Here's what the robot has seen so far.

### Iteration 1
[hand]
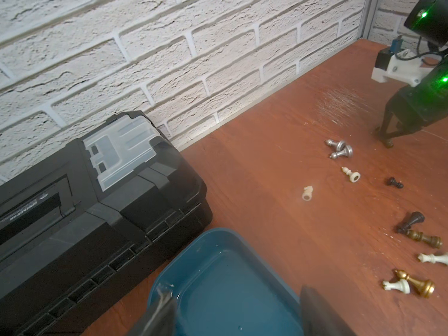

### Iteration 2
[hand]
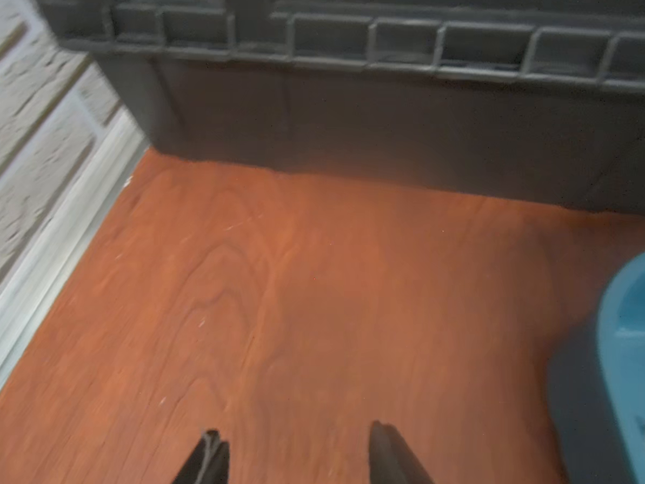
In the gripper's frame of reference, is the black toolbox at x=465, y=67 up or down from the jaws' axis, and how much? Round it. 3in up in the wrist view.
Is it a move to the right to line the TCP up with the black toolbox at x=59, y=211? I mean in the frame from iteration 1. no
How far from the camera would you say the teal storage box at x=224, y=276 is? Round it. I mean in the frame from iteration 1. 13in.
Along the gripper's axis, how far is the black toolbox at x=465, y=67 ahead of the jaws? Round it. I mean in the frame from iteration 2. Approximately 4in.
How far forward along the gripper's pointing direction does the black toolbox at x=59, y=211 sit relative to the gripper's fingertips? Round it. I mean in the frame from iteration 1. It's 6in.
